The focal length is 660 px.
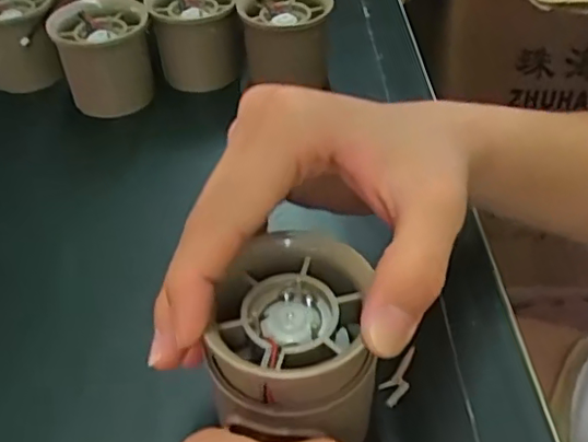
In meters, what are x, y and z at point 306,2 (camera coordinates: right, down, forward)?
(0.008, -0.133, 0.397)

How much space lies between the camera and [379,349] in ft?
0.62

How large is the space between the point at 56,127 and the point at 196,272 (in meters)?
0.27

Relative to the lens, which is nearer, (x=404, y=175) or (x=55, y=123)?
(x=404, y=175)

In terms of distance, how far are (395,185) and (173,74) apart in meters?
0.24

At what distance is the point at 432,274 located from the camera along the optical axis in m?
0.19

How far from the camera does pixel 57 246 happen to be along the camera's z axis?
0.42 metres

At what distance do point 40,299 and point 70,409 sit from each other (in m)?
0.07

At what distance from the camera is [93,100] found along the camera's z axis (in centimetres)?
38.4

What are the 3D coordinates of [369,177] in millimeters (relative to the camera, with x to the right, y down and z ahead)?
(24, -13, 204)

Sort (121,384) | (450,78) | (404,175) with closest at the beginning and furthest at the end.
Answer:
(404,175), (121,384), (450,78)

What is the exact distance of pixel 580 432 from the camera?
0.42m

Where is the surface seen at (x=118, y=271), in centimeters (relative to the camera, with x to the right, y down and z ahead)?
(-11.2, 3.2, 42.1)

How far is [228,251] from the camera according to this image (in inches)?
7.52

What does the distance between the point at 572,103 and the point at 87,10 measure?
1.223 ft

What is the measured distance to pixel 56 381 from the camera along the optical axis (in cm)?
42.0

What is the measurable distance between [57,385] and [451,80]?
0.36 m

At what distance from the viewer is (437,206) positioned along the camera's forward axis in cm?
20.0

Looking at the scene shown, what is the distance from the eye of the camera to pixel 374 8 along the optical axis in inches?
19.28

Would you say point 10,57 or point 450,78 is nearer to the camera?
point 10,57

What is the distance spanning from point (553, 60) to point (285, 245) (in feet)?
1.17

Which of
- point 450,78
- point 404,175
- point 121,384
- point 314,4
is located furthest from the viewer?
point 450,78

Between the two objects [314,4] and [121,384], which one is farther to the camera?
[121,384]
